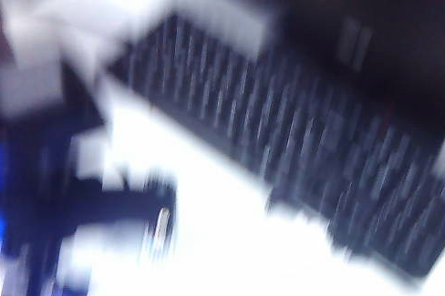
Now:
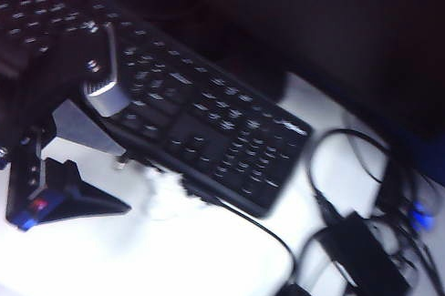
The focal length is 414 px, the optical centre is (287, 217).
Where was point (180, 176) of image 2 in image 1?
[330, 222]
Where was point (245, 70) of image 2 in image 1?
[410, 106]
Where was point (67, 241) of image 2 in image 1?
[211, 286]
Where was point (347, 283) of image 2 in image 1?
out of view
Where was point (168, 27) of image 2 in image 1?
[331, 59]
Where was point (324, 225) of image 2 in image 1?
out of view
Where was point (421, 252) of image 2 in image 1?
out of view
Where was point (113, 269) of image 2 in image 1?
out of view
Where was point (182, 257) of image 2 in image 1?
out of view
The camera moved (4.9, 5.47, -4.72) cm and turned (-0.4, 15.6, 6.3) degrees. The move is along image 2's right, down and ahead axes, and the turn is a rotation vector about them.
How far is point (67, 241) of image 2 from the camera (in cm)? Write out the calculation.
Match in image 1: (211, 286)
Lens distortion: small
Corrected for the turn = (211, 286) rotated by (0.4, -15.6, -6.3) degrees = (95, 304)
Parallax in y = 304 - 241 = 63 px
Pixels from centre = 304 - 217 = 87 px
Depth = (focal length * move down - pixels from centre * move ahead) / parallax = (414 * 5.47 - 87 * (-4.72)) / 63 = (2264.58 - (-410.64)) / 63 = 2675.22 / 63 = 42.5 cm
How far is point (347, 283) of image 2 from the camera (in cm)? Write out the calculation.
Match in image 1: out of view, so can't triangulate
Estimated depth ≈ 51.4 cm
